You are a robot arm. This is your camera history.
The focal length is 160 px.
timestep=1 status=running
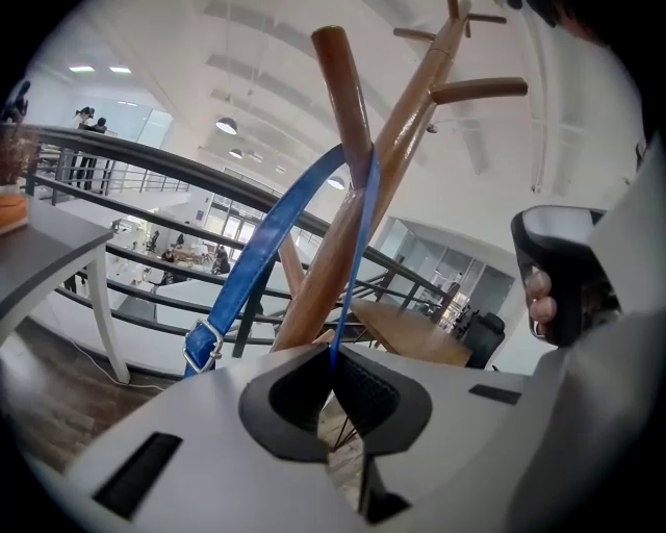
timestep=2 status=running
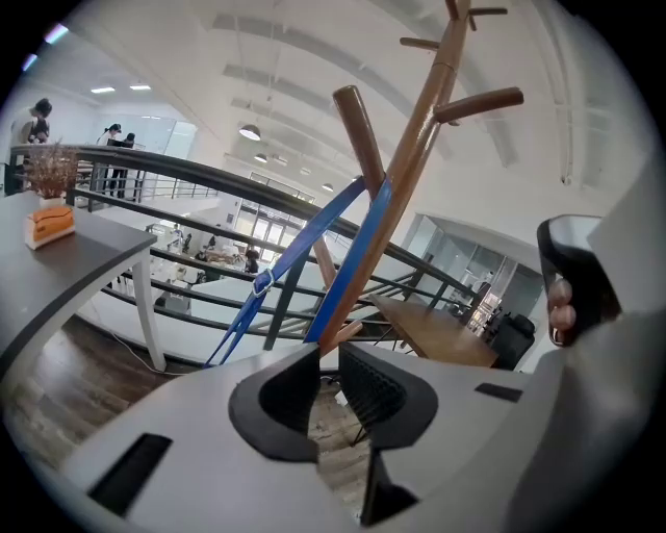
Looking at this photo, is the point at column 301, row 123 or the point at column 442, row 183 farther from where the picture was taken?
point at column 301, row 123

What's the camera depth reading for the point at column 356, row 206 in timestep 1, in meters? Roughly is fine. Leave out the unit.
0.1

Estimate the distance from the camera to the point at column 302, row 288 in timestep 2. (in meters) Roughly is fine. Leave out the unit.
0.8

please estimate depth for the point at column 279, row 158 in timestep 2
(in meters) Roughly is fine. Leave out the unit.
5.2

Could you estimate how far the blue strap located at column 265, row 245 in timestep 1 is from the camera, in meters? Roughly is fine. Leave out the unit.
0.1

